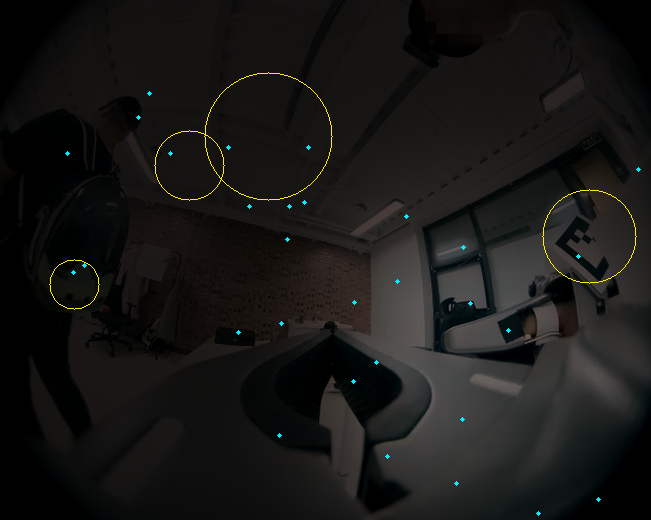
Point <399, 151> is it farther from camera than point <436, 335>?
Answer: No
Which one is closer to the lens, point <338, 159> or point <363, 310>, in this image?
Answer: point <338, 159>
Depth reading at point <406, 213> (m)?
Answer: 2.73
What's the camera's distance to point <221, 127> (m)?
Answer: 1.34
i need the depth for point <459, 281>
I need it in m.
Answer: 2.00
